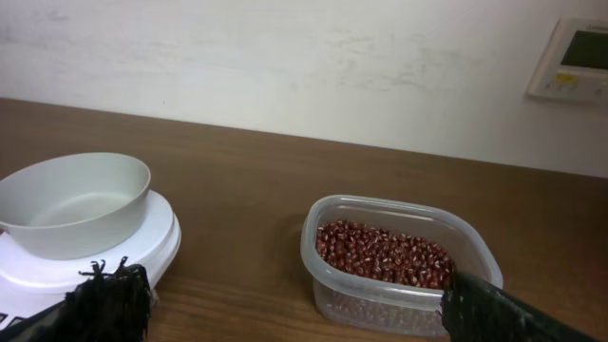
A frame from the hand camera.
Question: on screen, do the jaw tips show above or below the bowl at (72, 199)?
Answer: Below.

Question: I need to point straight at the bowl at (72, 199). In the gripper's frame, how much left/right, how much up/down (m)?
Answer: 0.236 metres to the left, then 0.086 metres down.

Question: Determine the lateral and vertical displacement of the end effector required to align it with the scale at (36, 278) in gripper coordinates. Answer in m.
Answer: 0.210 metres to the left, then 0.107 metres down.

